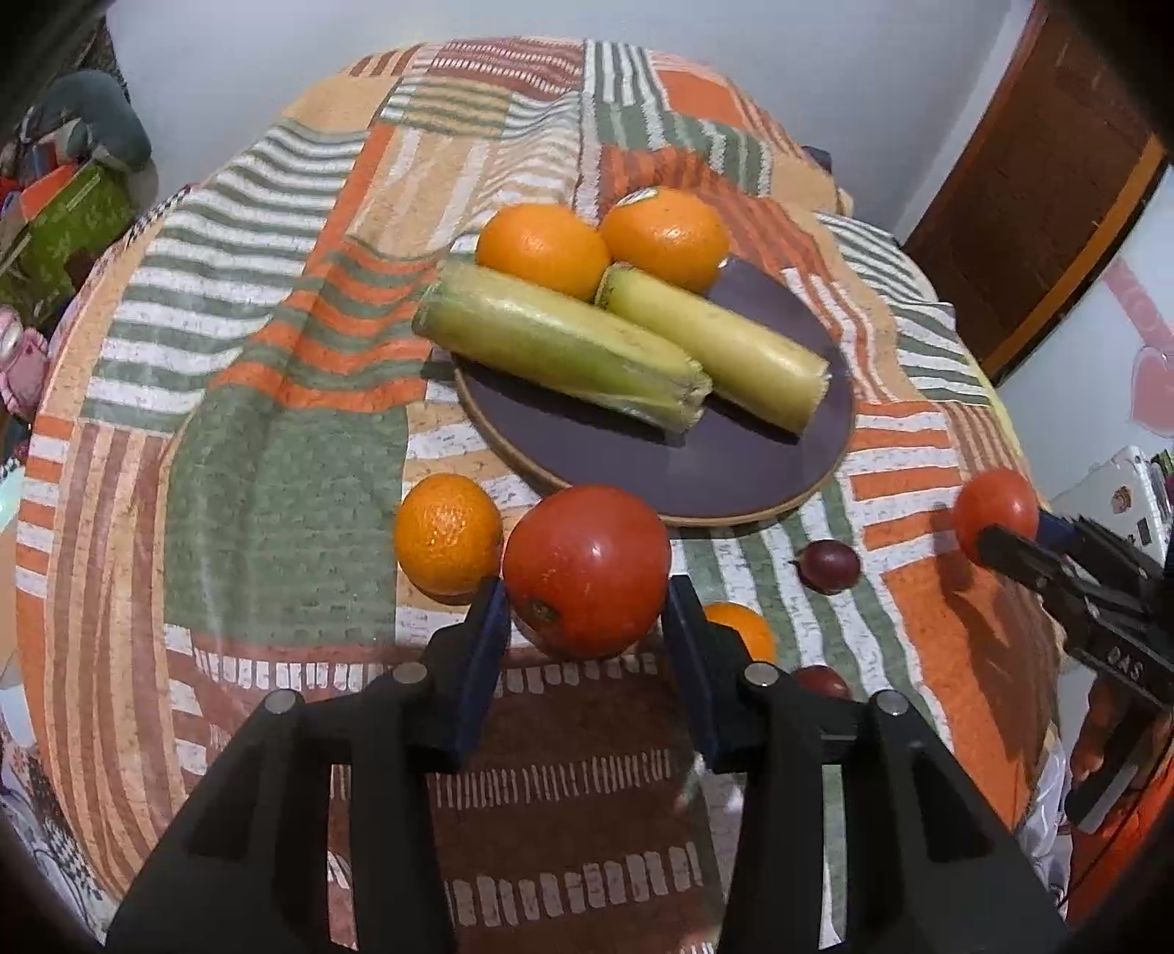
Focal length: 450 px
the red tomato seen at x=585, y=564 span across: 4.1cm
